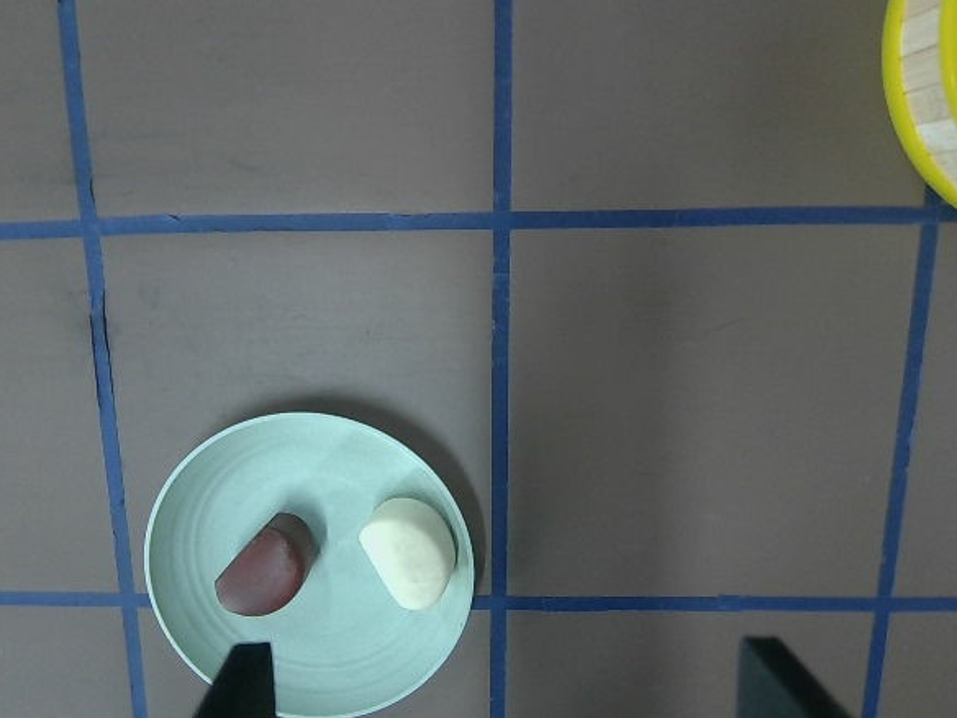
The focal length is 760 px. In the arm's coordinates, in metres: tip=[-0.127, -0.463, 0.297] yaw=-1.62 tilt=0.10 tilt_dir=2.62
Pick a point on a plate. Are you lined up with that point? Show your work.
Plate: at (340, 679)
Going straight down, the gripper lands at: (486, 383)
Error right in the picture ~ -0.093 m
Error up in the picture ~ -0.192 m
Picture right, in the arm's axes = (cos(yaw), sin(yaw)) = (cos(-1.62), sin(-1.62)) = (-0.049, -0.999)
Picture up, in the arm's axes = (-sin(yaw), cos(yaw)) = (0.999, -0.049)
Move = error right * picture right + error up * picture up = -0.093 * (-0.049, -0.999) + (-0.192) * (0.999, -0.049) = (-0.187, 0.102) m
Target = tip + move = (-0.127, -0.463) + (-0.187, 0.102) = (-0.314, -0.361) m
Distance to move = sqrt((-0.187)**2 + 0.102**2) = 0.213 m
Lined up (within 0.02 m)? 0.213 >= 0.02, so no
